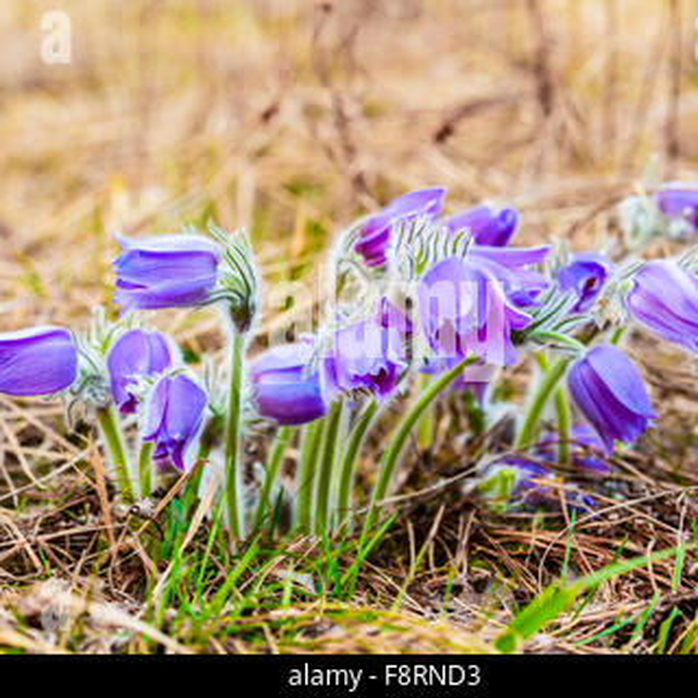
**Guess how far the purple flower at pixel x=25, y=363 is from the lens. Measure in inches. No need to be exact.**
Approx. 19in.

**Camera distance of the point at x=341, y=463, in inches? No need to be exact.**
Approx. 21in.

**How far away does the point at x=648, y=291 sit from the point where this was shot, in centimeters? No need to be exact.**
Approx. 51cm.

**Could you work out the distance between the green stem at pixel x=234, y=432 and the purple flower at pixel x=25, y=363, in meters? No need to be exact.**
Approx. 0.07m.

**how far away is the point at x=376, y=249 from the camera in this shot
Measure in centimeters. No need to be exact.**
Approx. 52cm.

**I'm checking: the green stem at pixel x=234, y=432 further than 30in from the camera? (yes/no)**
No.

